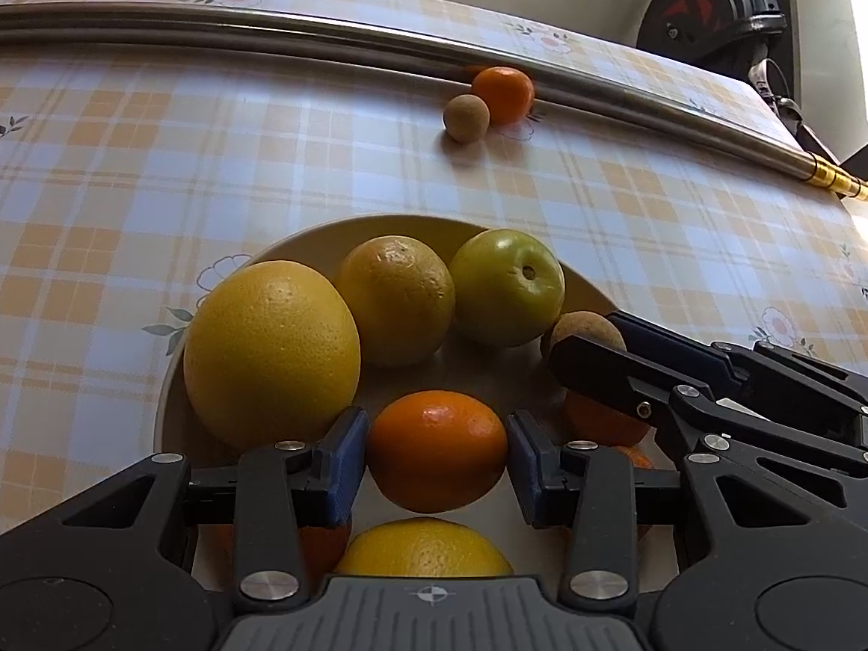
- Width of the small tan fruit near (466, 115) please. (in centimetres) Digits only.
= 2.6
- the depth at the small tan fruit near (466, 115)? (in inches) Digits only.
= 12.0
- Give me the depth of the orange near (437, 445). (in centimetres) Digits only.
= 12.4
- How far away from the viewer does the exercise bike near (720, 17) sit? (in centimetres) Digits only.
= 104.6
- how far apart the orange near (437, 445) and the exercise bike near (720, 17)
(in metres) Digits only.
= 1.307
